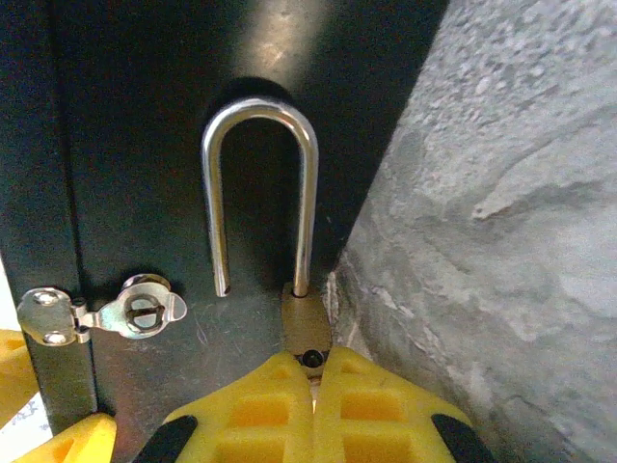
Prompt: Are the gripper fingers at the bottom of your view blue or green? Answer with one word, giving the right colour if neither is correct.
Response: Yellow

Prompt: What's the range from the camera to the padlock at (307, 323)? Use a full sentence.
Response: The range from the camera to the padlock at (307, 323) is 100 mm.

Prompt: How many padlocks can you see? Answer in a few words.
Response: Just one padlock.

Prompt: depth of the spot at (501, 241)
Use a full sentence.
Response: In this image, the depth of the spot at (501, 241) is roughly 65 mm.

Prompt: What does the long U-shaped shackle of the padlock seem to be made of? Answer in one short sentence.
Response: It seems to be made of shiny metal.

